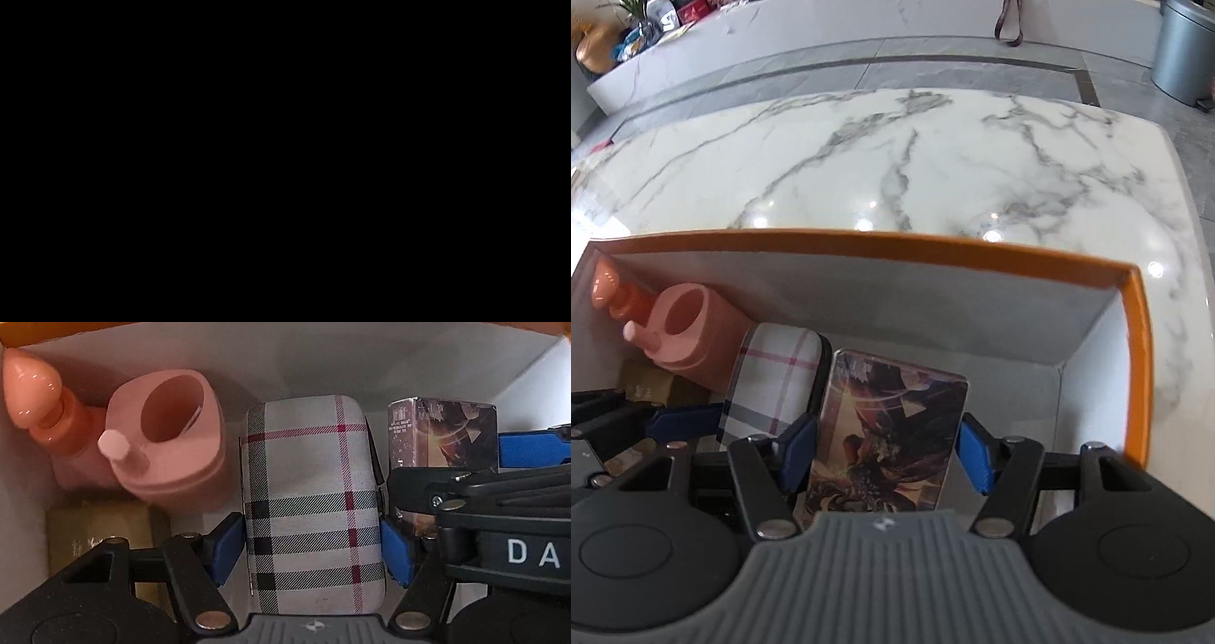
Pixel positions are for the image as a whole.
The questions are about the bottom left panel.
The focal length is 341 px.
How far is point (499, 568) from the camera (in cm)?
6.2
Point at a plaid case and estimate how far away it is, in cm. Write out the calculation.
Position in the image: (313, 500)
Opposite edges: (243, 509), (379, 503)
Apparent size = sqrt((379 - 243)^2 + (509 - 503)^2) = 136 px
Real size ≈ 5.6 cm
Depth = focal length * real size / apparent size = 341 * 5.6 / 136 = 14.0 cm
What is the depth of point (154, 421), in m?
0.13
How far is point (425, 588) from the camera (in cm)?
7.1
